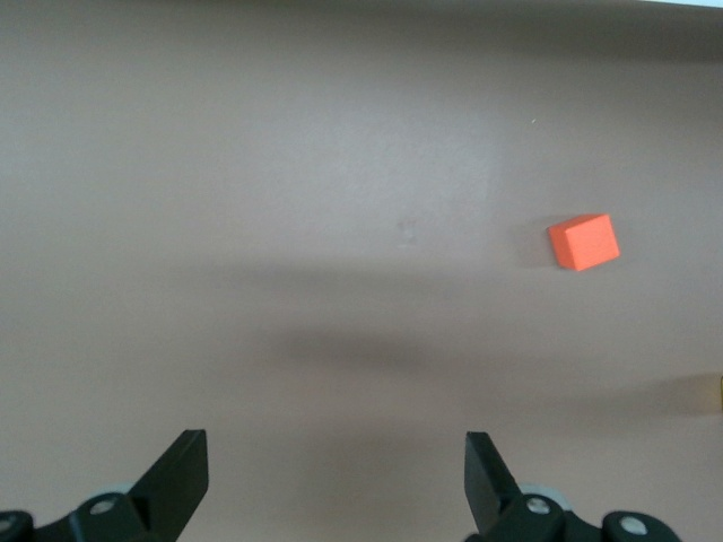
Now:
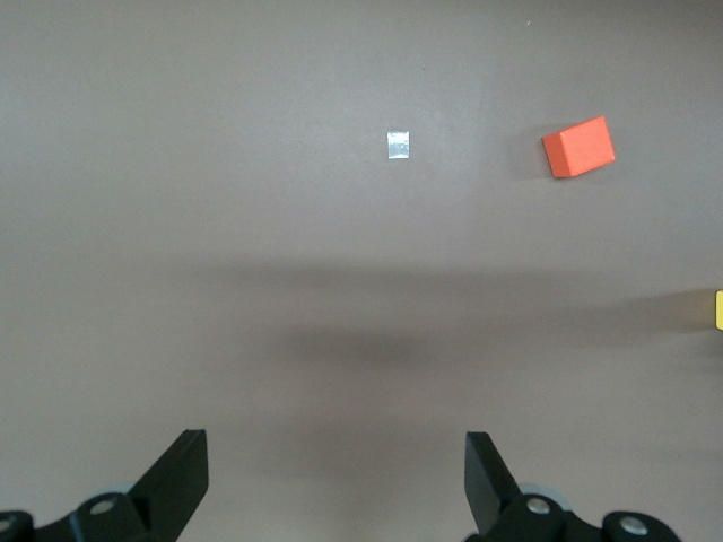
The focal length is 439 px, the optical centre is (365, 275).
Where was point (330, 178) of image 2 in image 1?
[340, 260]
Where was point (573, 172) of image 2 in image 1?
[578, 264]
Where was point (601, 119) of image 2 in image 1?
[605, 217]
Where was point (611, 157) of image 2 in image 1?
[616, 253]
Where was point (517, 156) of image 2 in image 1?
[523, 244]
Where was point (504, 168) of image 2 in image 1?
[510, 255]
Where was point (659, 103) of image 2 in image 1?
[661, 198]
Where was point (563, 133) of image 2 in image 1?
[568, 227]
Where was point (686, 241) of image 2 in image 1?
[687, 329]
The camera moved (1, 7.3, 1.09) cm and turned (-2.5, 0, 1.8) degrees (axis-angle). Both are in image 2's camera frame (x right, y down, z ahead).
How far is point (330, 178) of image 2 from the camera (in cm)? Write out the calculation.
In image 1: (340, 260)
Lens distortion: small
Corrected for the turn = (340, 260) rotated by (2.5, 0, -1.8) degrees = (339, 242)
Disparity in y = 242 − 178 = 64 px
Pixels from centre = 242 − 275 = -33 px
Depth = (focal length × move down − pixels from centre × move ahead) ÷ disparity = (439 × 7.3 − (-33) × 1.09) ÷ 64 = (3204.7 − (-35.97)) ÷ 64 = 3240.67 ÷ 64 = 50.6 cm
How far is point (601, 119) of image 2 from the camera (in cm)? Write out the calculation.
In image 1: (605, 217)
Lens distortion: small
Corrected for the turn = (605, 217) rotated by (2.5, 0, -1.8) degrees = (604, 190)
Disparity in y = 190 − 119 = 71 px
Pixels from centre = 190 − 275 = -85 px
Depth = (focal length × move down − pixels from centre × move ahead) ÷ disparity = (439 × 7.3 − (-85) × 1.09) ÷ 71 = (3204.7 − (-92.65)) ÷ 71 = 3297.35 ÷ 71 = 46.4 cm
